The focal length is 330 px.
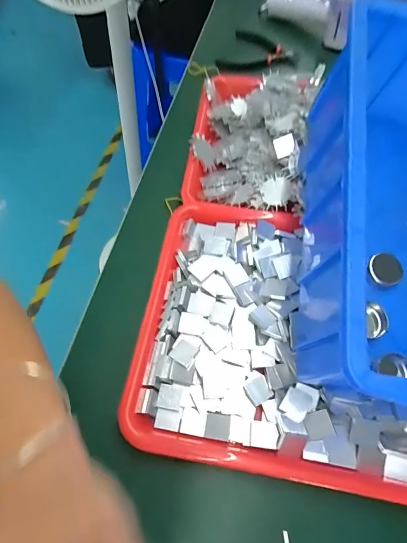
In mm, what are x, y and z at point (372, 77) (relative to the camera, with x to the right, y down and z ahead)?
(144, -162, 331)

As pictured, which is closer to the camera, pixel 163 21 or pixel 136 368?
pixel 136 368

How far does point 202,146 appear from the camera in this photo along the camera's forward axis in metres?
0.434

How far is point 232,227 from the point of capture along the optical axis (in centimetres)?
36.9

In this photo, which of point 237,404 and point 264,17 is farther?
point 264,17

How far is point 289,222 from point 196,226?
0.097 metres

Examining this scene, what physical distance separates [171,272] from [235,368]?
11.2cm

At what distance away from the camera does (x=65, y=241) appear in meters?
1.299

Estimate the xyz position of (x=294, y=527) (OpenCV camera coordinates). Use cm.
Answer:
(6.9, 19.5, 22.8)

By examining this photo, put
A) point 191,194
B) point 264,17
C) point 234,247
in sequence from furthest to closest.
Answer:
point 264,17
point 191,194
point 234,247

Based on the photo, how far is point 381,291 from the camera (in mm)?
292

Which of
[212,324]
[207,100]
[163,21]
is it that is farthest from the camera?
[163,21]

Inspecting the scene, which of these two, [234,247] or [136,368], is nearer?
[136,368]

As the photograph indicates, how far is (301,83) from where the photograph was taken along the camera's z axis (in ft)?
1.465

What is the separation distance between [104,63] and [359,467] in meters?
1.855

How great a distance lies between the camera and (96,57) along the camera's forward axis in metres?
1.593

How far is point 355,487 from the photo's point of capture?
0.226 m

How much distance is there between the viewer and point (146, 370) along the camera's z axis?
0.897 ft

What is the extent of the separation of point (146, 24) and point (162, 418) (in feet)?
3.840

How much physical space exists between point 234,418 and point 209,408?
2.3 cm

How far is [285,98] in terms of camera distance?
1.405 ft

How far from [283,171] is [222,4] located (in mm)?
624

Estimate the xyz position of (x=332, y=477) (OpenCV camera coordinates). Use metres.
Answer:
(0.095, 0.154, 0.232)
